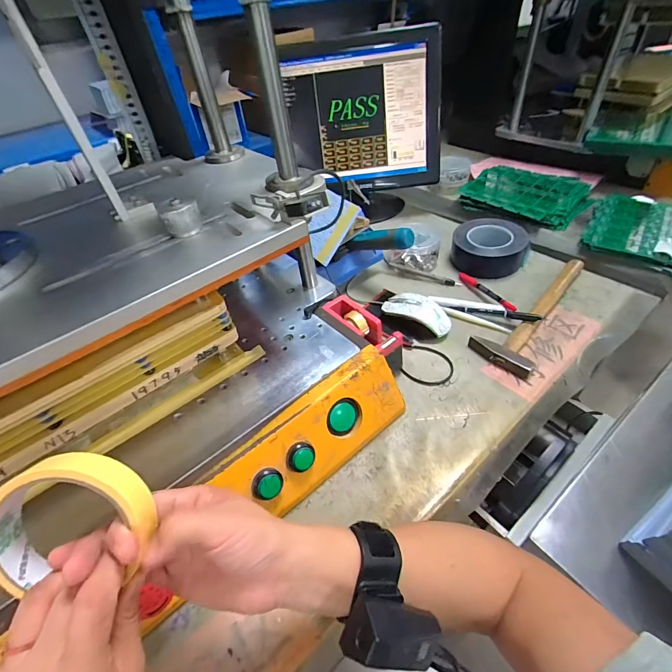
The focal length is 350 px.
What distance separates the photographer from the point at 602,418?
597 mm

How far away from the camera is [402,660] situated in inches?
8.51

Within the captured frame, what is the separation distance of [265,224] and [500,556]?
39.1 centimetres

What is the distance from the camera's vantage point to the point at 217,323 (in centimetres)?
40.9

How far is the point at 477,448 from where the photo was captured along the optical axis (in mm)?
425

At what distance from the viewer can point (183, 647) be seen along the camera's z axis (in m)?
0.321

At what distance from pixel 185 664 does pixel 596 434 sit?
2.044 feet

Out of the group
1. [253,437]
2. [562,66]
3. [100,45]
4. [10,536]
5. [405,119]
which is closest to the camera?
[10,536]

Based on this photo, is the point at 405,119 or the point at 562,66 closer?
the point at 405,119

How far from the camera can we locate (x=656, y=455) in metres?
0.514

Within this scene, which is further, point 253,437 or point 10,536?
point 253,437

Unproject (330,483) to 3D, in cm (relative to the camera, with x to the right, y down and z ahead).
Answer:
(-0.6, 17.7, 41.8)

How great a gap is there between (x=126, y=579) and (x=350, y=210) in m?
0.529

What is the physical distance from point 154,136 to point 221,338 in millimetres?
452

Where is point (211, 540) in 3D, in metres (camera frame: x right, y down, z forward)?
(-0.075, 0.124, 0.212)

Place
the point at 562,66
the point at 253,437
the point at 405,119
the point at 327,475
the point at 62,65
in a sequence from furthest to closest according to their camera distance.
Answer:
1. the point at 62,65
2. the point at 562,66
3. the point at 405,119
4. the point at 327,475
5. the point at 253,437

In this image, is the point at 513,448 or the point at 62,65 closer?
the point at 513,448

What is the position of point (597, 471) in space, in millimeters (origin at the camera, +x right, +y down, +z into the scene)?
(381, 199, 508)

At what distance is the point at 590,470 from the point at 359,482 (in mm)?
356

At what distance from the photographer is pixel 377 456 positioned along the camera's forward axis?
1.432ft

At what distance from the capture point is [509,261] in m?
0.652

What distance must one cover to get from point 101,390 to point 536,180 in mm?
962

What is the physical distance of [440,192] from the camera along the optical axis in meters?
0.910
